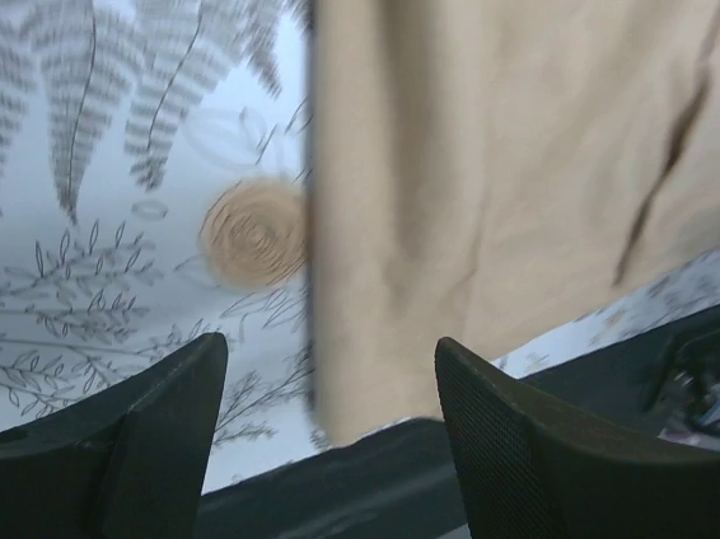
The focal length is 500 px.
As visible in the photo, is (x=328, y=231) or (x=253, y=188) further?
(x=328, y=231)

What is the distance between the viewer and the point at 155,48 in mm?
124

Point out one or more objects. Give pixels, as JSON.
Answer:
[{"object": "tan cloth", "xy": [494, 193]}]

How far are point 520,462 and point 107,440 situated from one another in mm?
66

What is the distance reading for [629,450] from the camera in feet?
0.22

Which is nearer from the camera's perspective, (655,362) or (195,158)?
(195,158)

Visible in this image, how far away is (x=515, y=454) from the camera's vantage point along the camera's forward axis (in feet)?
0.28

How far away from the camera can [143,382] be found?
0.328 ft

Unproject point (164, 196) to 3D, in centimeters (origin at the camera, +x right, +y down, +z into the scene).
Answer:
(-5.6, -2.1, 14.1)

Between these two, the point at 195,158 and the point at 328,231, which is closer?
the point at 195,158

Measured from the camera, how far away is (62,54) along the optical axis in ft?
0.38

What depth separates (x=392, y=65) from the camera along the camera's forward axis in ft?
0.52

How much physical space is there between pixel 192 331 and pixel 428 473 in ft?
0.58

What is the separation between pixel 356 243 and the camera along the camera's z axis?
18.3cm

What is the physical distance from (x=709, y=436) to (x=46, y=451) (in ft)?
1.75

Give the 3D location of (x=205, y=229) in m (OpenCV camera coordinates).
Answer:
(-0.048, -0.012, 0.152)

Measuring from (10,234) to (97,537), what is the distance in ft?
0.30

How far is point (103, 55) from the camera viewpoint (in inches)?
4.69
